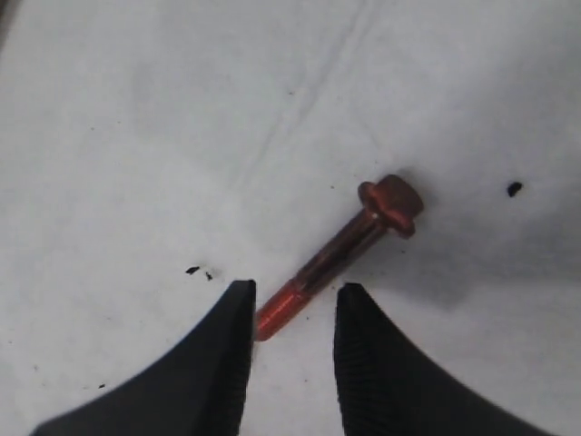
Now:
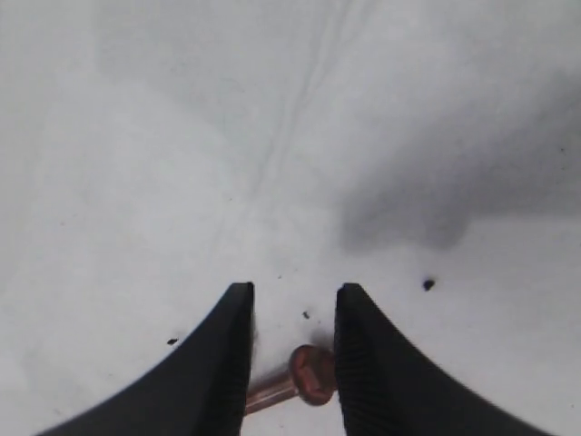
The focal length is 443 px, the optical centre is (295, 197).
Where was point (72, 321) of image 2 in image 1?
[102, 255]
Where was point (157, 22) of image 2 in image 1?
out of view
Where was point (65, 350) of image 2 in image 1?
[88, 291]
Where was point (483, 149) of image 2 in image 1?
out of view
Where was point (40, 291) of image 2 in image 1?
[73, 220]
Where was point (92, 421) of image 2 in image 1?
on the gripper
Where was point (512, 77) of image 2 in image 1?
out of view
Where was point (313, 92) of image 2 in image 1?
out of view
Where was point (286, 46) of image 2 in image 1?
out of view
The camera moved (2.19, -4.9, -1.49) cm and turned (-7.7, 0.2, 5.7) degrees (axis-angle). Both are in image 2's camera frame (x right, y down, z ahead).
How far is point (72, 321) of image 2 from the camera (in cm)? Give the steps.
Match in image 1: (102, 255)
Lens distortion: small
With the camera's turn undone = (102, 255) rotated by (7.7, -0.2, -5.7) degrees = (106, 214)
Shift in y = 214 - 321 = -107 px
Pixels from centre = 214 - 197 = 17 px
Depth = (focal length * move down - pixels from centre * move ahead) / shift = (443 * (-4.9) - 17 * (-1.49)) / (-107) = (-2170.7 - (-25.33)) / (-107) = -2145.37 / (-107) = 20.1 cm
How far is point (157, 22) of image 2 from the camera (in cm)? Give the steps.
Match in image 1: out of view, so can't triangulate
Depth ≈ 14.4 cm
